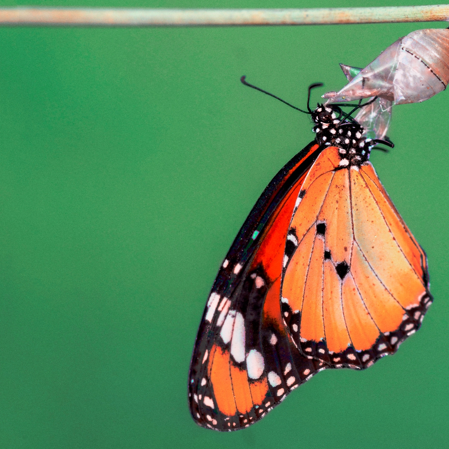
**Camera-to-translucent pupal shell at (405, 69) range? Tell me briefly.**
0.075 m or so.

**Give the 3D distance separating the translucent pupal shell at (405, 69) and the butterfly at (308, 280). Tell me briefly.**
~0.037 m

